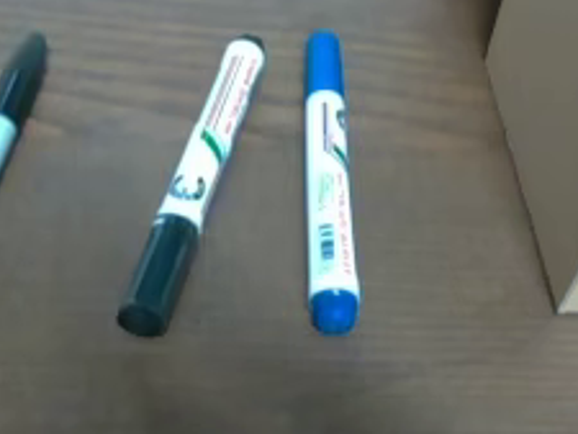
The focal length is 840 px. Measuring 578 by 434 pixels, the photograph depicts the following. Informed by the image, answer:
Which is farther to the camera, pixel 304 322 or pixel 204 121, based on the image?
pixel 204 121

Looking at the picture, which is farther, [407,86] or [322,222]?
[407,86]

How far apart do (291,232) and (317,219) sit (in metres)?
0.018

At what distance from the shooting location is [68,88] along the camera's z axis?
0.333 metres

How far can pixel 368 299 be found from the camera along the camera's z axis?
0.904 ft

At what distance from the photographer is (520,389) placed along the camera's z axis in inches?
10.09

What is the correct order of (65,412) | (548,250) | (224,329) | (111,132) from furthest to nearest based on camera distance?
(111,132), (548,250), (224,329), (65,412)

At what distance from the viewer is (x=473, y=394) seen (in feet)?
0.834

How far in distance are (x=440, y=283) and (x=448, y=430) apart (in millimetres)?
54

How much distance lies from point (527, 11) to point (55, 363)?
0.680 feet

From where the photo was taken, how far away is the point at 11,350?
255 mm

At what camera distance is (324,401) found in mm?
250

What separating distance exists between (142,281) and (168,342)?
20mm

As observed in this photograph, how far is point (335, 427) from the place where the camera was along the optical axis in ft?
0.803

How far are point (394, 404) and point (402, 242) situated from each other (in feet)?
0.210

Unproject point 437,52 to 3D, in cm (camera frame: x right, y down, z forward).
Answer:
(6.7, -7.3, 36.5)

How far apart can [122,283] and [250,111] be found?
0.306 feet

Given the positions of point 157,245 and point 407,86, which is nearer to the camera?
point 157,245

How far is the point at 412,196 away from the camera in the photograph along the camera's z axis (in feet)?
1.007

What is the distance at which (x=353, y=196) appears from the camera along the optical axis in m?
0.305

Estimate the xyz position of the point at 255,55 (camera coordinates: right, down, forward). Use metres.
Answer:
(-0.012, -0.064, 0.330)

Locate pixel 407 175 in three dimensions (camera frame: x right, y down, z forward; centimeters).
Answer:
(4.5, -1.6, 31.4)

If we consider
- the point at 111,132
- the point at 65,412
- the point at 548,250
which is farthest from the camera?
the point at 111,132
